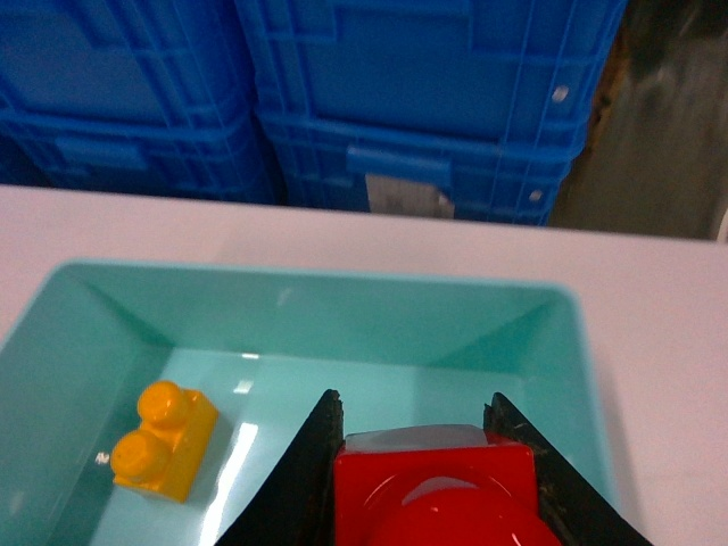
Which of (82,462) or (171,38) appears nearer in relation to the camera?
(82,462)

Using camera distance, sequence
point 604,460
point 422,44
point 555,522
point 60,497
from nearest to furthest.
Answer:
point 555,522 < point 604,460 < point 60,497 < point 422,44

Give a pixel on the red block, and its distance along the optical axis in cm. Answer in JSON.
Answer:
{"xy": [438, 496], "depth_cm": 6.5}

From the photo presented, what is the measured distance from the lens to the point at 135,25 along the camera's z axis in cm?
37.1

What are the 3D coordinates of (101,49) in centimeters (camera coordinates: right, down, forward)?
(-23.1, -20.3, 39.3)

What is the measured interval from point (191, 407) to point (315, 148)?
28.9 centimetres

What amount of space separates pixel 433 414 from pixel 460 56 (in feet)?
0.89

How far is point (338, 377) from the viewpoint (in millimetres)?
334

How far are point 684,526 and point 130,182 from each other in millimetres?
592

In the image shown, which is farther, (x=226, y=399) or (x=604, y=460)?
(x=226, y=399)

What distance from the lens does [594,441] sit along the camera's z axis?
20.5 centimetres

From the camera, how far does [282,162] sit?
1.661 ft

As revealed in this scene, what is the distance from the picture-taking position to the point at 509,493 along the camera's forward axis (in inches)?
2.74

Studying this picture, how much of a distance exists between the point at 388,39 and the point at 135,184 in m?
0.34

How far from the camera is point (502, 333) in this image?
0.941 ft

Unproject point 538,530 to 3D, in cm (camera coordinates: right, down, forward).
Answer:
(2.3, 3.3, 6.1)

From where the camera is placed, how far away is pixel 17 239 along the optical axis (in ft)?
1.48

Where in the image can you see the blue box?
(340,286)

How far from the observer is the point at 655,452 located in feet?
0.96
